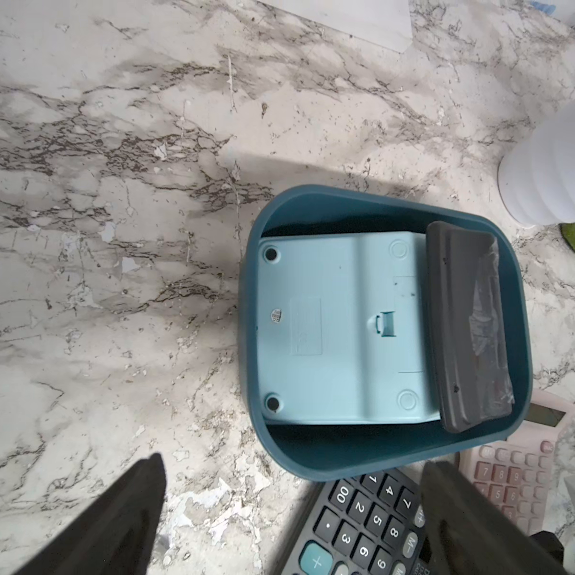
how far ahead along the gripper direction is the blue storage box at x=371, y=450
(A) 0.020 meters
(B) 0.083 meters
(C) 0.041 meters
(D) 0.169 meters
(B) 0.083 meters

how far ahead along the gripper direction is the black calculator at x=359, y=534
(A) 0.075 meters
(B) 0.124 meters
(A) 0.075 meters

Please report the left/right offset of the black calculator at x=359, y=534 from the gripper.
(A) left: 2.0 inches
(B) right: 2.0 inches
(B) right: 2.0 inches

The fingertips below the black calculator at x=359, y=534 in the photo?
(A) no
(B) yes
(A) no

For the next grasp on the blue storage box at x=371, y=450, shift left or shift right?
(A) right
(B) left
(A) right

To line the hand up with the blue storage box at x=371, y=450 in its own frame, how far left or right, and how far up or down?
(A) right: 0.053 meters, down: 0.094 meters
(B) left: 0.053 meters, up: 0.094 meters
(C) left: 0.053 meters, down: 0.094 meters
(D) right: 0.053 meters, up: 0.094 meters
(A) right: 0.053 meters, down: 0.094 meters

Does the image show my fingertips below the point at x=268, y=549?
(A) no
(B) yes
(A) no

